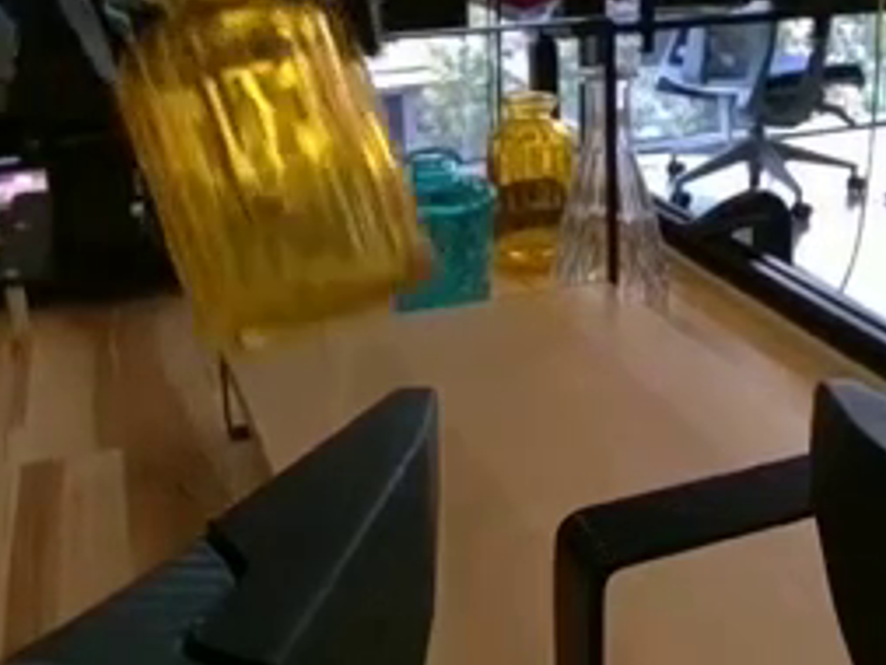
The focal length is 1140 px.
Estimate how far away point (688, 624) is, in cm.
32.4
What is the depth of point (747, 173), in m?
3.563
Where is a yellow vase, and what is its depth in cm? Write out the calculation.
Position in the image: (246, 96)
Edge pixels: (146, 172), (371, 94)
Span in the image = √((371 - 146)² + (172 - 94)²) = 238 px
True span ≈ 5.8 cm
Distance = focal length × true span / span in the image = 1140 × 5.8 / 238 = 27.8 cm
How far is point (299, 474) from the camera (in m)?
0.085
